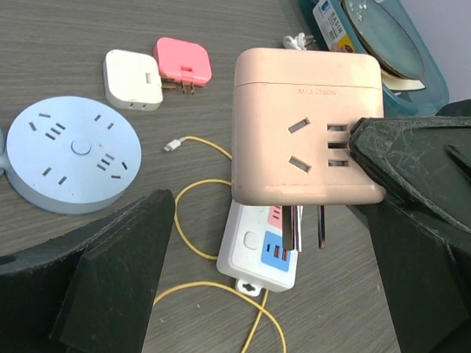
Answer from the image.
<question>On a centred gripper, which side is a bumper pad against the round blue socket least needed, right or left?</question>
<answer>right</answer>
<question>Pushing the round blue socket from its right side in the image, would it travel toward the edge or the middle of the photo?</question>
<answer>the edge</answer>
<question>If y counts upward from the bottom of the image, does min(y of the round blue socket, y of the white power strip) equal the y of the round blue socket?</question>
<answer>no</answer>
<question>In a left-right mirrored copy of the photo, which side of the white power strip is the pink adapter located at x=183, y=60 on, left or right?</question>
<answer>right</answer>
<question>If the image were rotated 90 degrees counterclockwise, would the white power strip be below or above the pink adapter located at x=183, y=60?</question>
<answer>above</answer>
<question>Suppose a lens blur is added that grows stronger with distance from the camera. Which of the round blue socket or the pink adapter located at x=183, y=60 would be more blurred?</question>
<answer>the pink adapter</answer>
